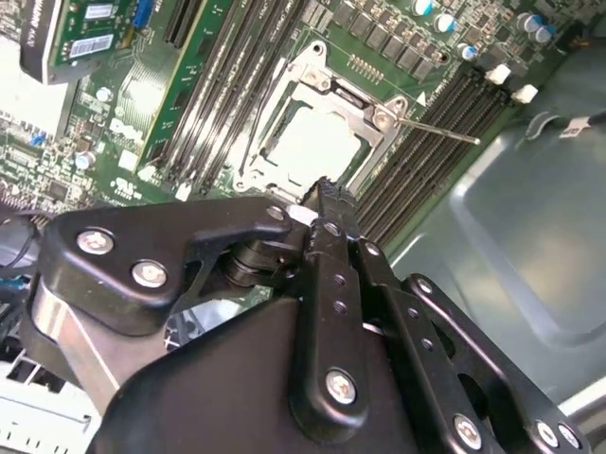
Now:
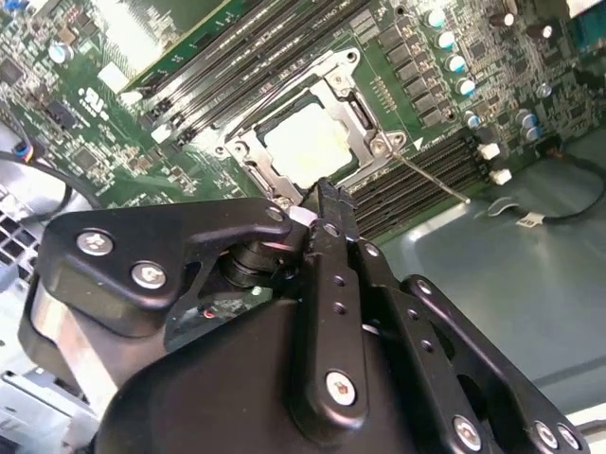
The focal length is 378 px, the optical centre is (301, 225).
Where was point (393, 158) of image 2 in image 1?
[402, 125]
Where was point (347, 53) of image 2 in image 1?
[312, 48]
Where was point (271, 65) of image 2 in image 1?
[249, 92]
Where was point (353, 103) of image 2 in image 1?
[338, 90]
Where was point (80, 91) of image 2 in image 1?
[112, 183]
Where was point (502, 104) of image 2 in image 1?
[494, 20]
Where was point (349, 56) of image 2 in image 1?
[316, 49]
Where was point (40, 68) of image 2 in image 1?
[77, 179]
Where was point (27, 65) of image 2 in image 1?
[68, 180]
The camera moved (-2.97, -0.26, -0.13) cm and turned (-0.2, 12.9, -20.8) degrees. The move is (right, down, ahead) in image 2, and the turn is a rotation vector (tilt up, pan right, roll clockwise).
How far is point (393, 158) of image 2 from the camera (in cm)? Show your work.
Same point in image 1: (402, 125)
Lens distortion: small
Without the rotation = (402, 125) rotated by (0.2, -12.9, 20.8) degrees = (344, 154)
Disparity in x = 344 - 393 = -49 px
Pixels from centre = 344 - 301 = 43 px
Depth = (focal length * move right - pixels from centre * move ahead) / disparity = (378 * (-2.97) - 43 * (-0.13)) / (-49) = (-1122.66 - (-5.59)) / (-49) = -1117.07 / (-49) = 22.8 cm
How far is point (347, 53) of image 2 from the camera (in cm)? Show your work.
Same point in image 1: (312, 48)
Lens distortion: small
Without the rotation = (312, 48) rotated by (0.2, -12.9, 20.8) degrees = (291, 47)
Disparity in x = 291 - 347 = -56 px
Pixels from centre = 291 - 301 = -10 px
Depth = (focal length * move right - pixels from centre * move ahead) / disparity = (378 * (-2.97) - (-10) * (-0.13)) / (-56) = (-1122.66 - 1.3) / (-56) = -1123.96 / (-56) = 20.1 cm
